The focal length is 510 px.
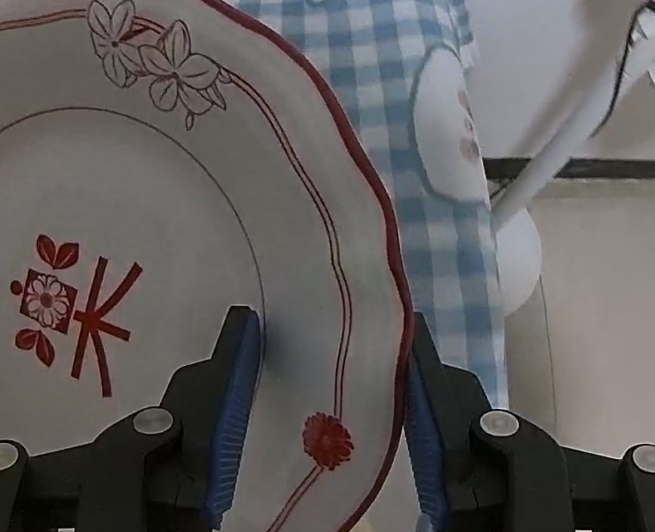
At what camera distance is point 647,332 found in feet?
3.177

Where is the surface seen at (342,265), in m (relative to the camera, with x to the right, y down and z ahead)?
(0.003, 0.000, 0.107)

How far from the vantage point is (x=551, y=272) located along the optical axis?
39.81 inches

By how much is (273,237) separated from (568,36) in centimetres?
69.5

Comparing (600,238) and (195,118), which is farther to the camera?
(600,238)

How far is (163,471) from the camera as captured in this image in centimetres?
7.3

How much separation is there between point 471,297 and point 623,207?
3.381 ft

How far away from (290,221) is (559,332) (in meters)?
1.000

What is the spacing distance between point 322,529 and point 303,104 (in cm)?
9.2

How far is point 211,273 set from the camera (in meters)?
0.128

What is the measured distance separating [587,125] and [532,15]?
6.81 inches

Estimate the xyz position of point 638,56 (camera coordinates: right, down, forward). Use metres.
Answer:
(0.325, -0.205, 0.425)

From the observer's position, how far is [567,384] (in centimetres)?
94.2

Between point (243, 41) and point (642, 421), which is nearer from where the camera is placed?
point (243, 41)

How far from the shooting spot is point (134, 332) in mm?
130

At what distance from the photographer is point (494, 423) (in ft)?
0.260

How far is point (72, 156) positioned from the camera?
0.127 meters

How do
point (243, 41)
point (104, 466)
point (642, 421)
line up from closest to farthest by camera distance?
point (104, 466), point (243, 41), point (642, 421)

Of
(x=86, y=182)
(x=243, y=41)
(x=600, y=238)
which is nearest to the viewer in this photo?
(x=243, y=41)

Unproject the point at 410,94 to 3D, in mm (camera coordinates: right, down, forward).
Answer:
(47, -96, 275)

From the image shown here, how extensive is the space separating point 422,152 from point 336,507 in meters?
0.204

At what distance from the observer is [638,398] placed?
927 millimetres

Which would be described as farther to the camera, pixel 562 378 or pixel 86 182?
pixel 562 378
